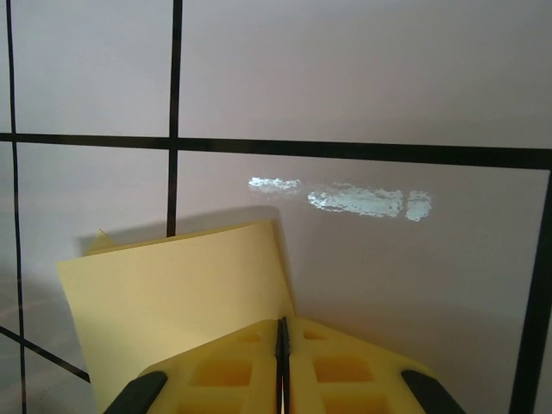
<question>What's the depth to the surface at x=34, y=341?</question>
<answer>16.3 centimetres</answer>
<question>Measure the straight-line distance from the surface at x=191, y=282 to the surface at x=34, y=341.</question>
<answer>11.3 centimetres</answer>
<question>Work out how far the surface at x=492, y=178 is from the surface at x=45, y=266.</question>
<answer>17.4 centimetres</answer>
<question>What is the true 3D distance from the surface at x=15, y=290 to the surface at x=195, y=147?</question>
<answer>13.5 centimetres</answer>
<question>In this picture, how far from the camera is the surface at x=15, y=290?</question>
<answer>16.8 centimetres</answer>
<question>Does the surface at x=205, y=128 lie beyond 6 centimetres of the camera? True or false?</question>
<answer>true</answer>
